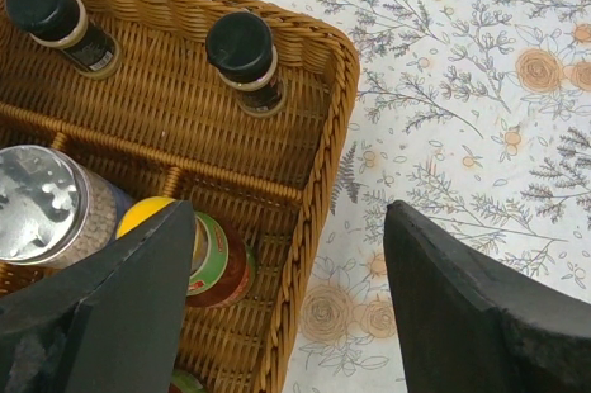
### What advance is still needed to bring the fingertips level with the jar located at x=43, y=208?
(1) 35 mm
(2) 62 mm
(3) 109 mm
2

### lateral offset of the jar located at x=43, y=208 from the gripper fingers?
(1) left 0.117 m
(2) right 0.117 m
1

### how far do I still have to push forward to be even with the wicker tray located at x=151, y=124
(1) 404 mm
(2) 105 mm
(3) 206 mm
3

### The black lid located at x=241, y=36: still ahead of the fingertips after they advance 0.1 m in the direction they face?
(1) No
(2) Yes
2

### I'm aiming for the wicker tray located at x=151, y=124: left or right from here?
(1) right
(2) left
2

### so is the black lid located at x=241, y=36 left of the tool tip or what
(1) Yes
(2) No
1

